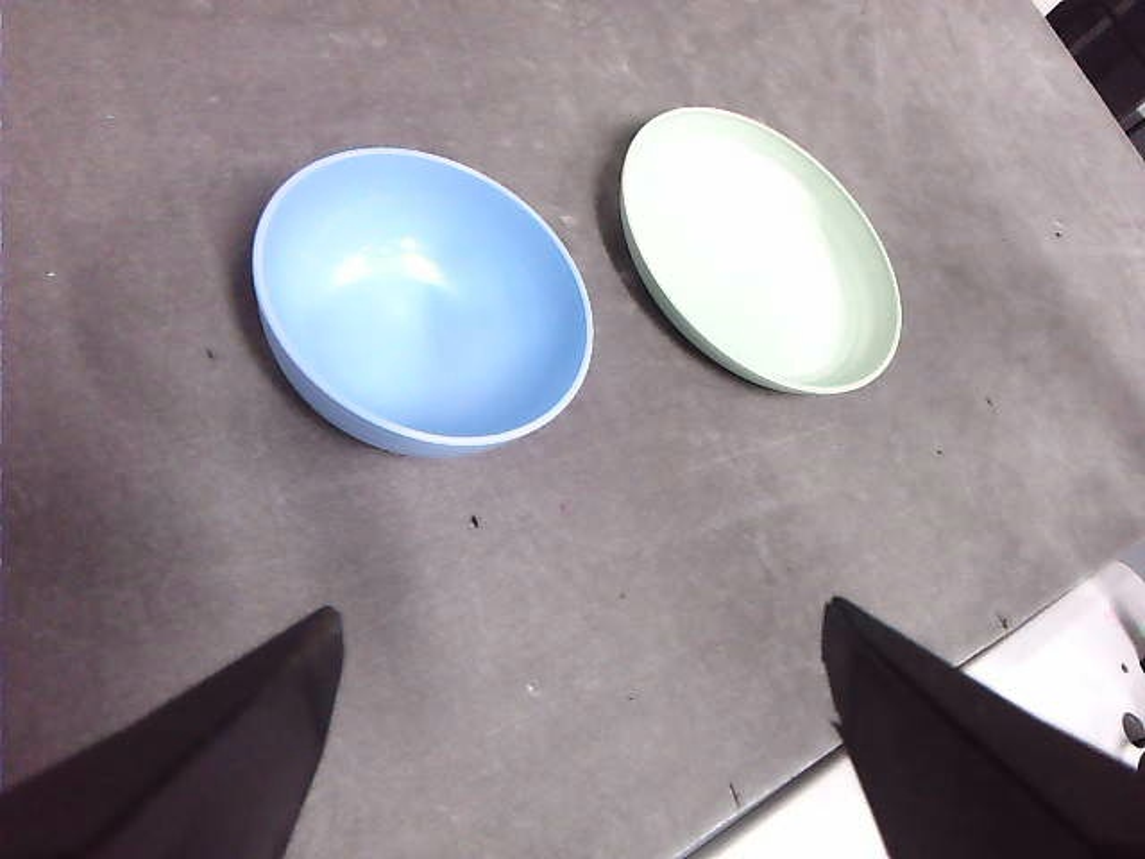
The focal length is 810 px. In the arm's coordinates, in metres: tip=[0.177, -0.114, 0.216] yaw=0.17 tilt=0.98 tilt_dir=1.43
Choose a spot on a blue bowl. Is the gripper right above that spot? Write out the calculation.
Blue bowl: at (423, 303)
Going straight down, the gripper lands at: (348, 804)
Gap right in the picture ≈ -0.001 m
Gap up in the picture ≈ 0.207 m
Picture right, in the arm's axes = (cos(yaw), sin(yaw)) = (cos(0.17), sin(0.17)) = (0.986, 0.169)
Picture up, in the arm's axes = (-sin(yaw), cos(yaw)) = (-0.169, 0.986)
Move = gap right × picture right + gap up × picture up = -0.001 × (0.986, 0.169) + 0.207 × (-0.169, 0.986) = (-0.036, 0.204) m
New position = tip + move = (0.177, -0.114) + (-0.036, 0.204) = (0.141, 0.090) m
Distance to move = √((-0.036)² + 0.204²) = 0.207 m
Lined up (within 0.02 m)? 0.207 ≥ 0.02, so no
